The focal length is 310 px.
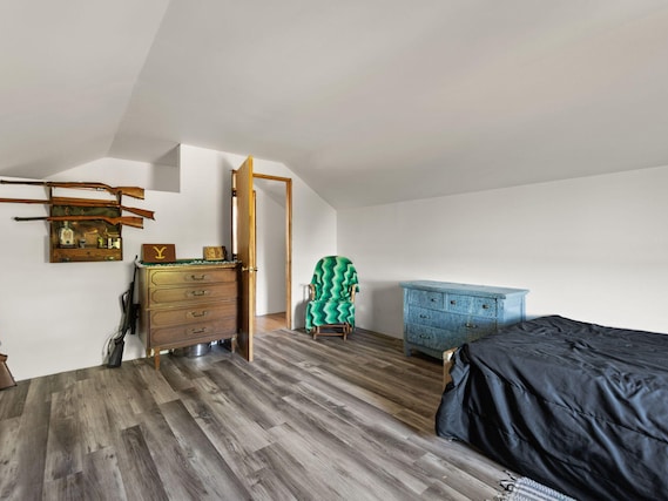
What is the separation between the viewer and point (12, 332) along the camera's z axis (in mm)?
2623

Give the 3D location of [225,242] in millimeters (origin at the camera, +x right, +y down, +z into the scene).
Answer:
(-1301, -99, 3739)

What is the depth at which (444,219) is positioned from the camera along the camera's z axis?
11.5 ft

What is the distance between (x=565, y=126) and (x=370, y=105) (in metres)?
1.34

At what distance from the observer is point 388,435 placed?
1.90 metres

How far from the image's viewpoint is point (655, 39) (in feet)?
4.89

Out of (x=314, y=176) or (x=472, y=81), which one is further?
(x=314, y=176)

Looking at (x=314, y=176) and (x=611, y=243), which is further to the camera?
(x=314, y=176)

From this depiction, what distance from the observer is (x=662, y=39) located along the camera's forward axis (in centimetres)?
149

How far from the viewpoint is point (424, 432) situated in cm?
193

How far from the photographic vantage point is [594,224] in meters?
2.50

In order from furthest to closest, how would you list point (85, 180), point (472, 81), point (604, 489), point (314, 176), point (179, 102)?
point (314, 176), point (85, 180), point (179, 102), point (472, 81), point (604, 489)

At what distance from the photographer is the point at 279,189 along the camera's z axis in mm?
4849

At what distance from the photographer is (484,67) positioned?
1.84 metres

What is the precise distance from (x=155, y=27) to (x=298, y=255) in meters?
3.17

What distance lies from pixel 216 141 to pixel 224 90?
1158 mm

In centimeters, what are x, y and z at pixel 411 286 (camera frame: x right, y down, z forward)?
(81, 38, 329)

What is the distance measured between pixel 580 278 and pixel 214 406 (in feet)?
9.91

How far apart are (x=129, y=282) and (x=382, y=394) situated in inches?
105

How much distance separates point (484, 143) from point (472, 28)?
1.17 metres

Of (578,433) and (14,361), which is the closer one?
(578,433)

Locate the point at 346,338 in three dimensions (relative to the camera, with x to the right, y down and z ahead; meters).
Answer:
(0.16, 1.11, 3.94)

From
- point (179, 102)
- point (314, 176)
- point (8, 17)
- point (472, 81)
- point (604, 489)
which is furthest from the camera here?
point (314, 176)
